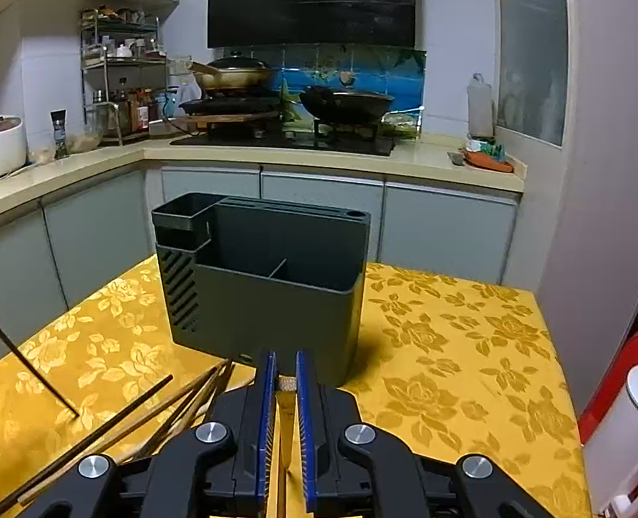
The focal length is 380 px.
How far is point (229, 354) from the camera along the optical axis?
39.6 centimetres

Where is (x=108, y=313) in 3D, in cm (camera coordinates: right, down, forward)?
(-29.1, 7.6, 46.0)

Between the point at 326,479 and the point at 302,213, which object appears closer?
the point at 326,479

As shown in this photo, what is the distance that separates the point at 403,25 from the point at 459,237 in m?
0.819

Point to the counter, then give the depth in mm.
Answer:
[452, 166], 1001 mm

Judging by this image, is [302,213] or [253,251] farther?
[253,251]

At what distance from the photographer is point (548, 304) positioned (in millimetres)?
747

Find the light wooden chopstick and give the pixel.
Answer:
(286, 384)

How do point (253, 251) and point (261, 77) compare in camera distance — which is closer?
point (253, 251)

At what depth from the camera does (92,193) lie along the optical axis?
966mm

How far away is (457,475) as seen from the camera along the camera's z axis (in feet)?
0.210

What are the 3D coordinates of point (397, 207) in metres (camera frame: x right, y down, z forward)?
(0.220, -0.144, 1.035)

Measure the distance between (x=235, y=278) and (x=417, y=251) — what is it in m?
0.813

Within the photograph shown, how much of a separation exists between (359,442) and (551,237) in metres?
0.801

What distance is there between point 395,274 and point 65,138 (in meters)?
1.241

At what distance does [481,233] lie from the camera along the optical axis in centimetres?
100.0

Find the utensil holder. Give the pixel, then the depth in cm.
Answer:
(270, 285), 33.8 cm

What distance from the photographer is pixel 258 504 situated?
0.062m

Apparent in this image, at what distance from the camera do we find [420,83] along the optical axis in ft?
4.492

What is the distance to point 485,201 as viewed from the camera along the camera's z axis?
0.963m
